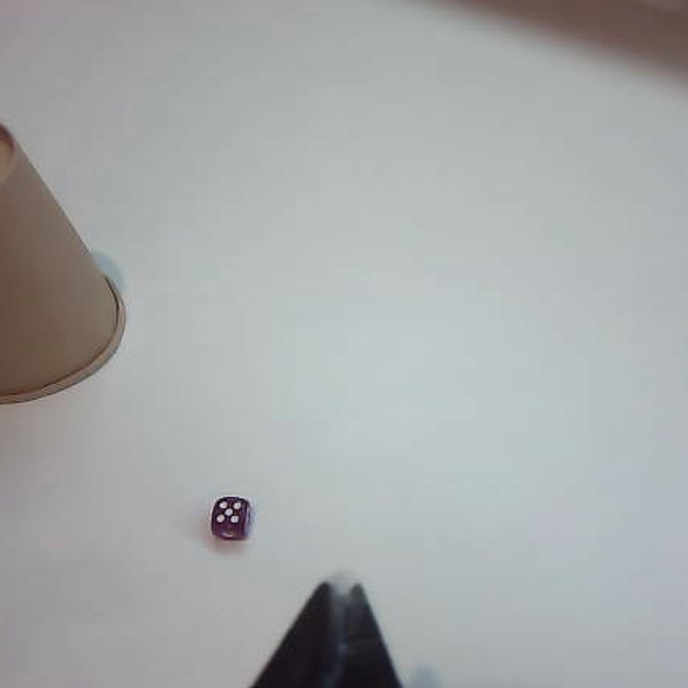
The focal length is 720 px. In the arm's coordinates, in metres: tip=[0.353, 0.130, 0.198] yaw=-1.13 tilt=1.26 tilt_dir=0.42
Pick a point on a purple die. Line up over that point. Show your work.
Purple die: pixel (228, 516)
Going straight down, the gripper lands: below the image
Gap right in the image ≈ -0.046 m
Gap up in the image ≈ 0.075 m
Image right, in the arm's axes = (cos(yaw), sin(yaw)) = (cos(-1.13), sin(-1.13)) = (0.427, -0.904)
Image up, in the arm's axes = (-sin(yaw), cos(yaw)) = (0.904, 0.427)
Move = gap right * image right + gap up * image up = -0.046 * (0.427, -0.904) + 0.075 * (0.904, 0.427) = (0.048, 0.074) m
Goal = tip + move = (0.353, 0.130) + (0.048, 0.074) = (0.401, 0.204) m
Length of the move = sqrt(0.048^2 + 0.074^2) = 0.088 m
Lined up before moving (within 0.02 m)? 0.088 >= 0.02, so no
